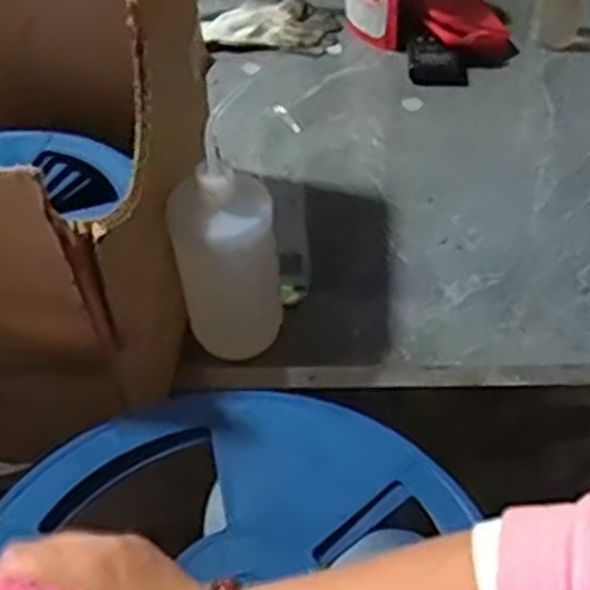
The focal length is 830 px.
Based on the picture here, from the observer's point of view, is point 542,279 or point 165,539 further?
point 542,279

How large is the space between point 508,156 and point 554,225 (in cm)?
15.6

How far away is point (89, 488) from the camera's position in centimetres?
57.0

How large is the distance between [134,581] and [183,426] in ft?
0.597

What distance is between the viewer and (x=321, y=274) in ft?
2.864

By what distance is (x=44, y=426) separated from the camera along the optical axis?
0.700 meters

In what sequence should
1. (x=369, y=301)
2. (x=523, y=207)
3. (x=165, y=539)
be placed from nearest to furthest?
(x=165, y=539) → (x=369, y=301) → (x=523, y=207)

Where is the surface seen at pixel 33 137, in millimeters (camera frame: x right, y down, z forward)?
(-272, -168, 932)

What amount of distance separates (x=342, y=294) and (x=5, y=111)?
1.615 feet

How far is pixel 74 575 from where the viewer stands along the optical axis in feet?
1.396

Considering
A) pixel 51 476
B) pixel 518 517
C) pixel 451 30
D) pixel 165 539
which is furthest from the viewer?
pixel 451 30

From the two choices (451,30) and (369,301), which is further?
(451,30)

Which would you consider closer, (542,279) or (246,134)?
(542,279)

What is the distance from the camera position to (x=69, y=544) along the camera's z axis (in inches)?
17.25

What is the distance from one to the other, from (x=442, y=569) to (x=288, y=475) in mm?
187

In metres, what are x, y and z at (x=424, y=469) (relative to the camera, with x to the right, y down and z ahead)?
(0.093, 0.125, 0.593)

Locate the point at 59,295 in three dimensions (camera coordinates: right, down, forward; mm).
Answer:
(-154, 0, 584)

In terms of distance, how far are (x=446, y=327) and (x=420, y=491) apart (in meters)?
0.289

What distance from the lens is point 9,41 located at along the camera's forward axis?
0.984 metres

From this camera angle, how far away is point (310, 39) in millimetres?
1199

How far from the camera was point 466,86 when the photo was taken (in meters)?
1.105

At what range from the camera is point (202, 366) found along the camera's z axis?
2.697 ft

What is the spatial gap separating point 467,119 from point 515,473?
1.756 ft
